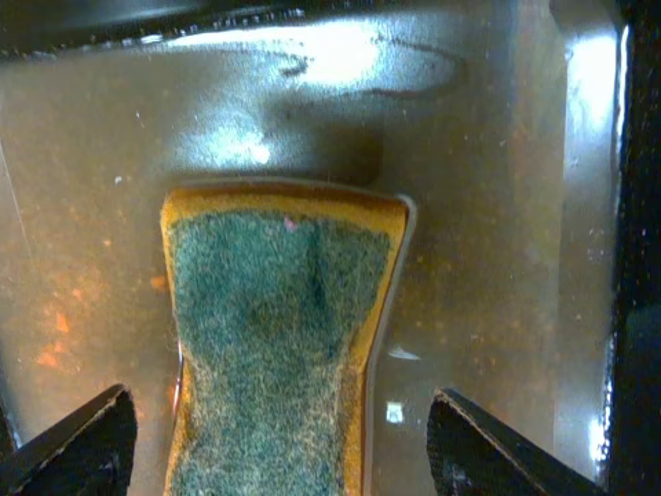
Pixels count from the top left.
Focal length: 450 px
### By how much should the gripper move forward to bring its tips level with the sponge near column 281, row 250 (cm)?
0.8 cm

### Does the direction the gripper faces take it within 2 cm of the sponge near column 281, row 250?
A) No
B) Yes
A) No

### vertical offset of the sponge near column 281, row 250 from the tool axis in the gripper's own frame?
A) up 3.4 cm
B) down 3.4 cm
A) up 3.4 cm

